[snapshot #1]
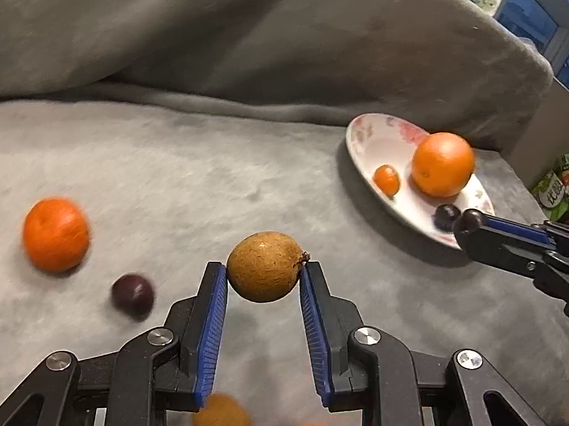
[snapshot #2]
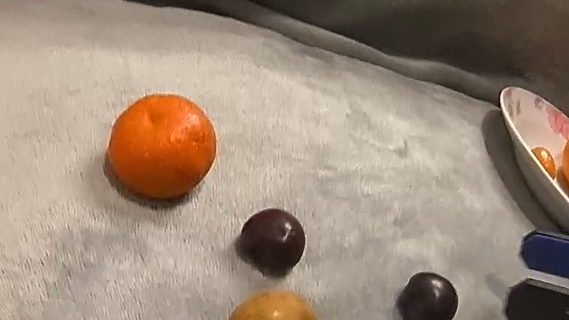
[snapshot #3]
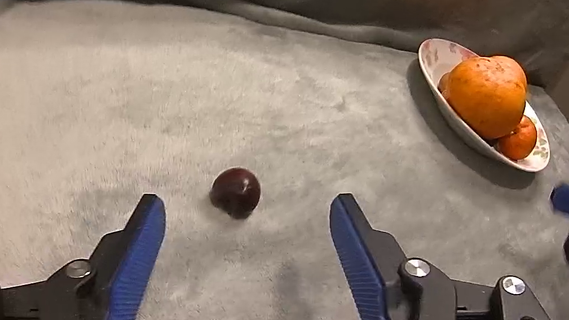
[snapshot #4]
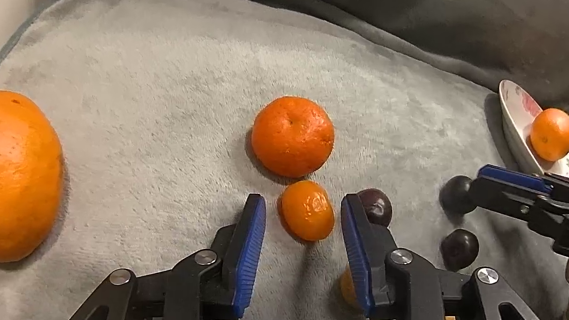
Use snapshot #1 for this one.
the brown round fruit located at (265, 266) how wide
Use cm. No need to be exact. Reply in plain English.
A gripper closing on the brown round fruit located at (265, 266) needs an opening of about 3 cm.
